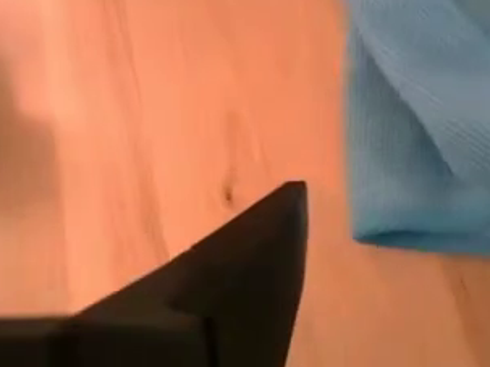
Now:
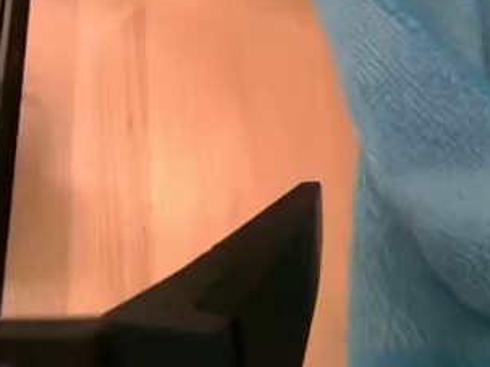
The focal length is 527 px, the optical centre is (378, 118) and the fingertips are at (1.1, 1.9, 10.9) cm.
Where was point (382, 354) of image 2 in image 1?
[381, 211]
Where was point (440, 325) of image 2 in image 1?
[430, 190]
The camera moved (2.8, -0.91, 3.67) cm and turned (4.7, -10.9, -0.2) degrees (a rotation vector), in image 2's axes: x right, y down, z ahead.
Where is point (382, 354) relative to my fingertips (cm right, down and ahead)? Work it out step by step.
In image 1: (381, 211)
Lens distortion: small
Without the rotation = (381, 211) rotated by (-4.7, 10.9, 0.2) degrees = (483, 259)
Disparity in x = 483 - 382 = 101 px
Pixels from centre = 483 - 378 = 105 px
Depth = (focal length * move right - pixels from centre * move ahead) / disparity = (527 * 2.8 - 105 * 3.67) / 101 = (1475.6 - 385.35) / 101 = 1090.25 / 101 = 10.8 cm
Right of the camera = (x - centre x) * depth / focal length = (382 - 378) * 10.8 / 527 = 0.1 cm
Down from the camera = (y - centre y) * depth / focal length = (354 - 118) * 10.8 / 527 = 4.8 cm
From the fingertips = (right, down, depth) - fingertips = (0.1, 4.8, 10.8) - (1.1, 1.9, 10.9) = (-1.0, 2.9, -0.1) cm
Is that point where the fingertips would close? no
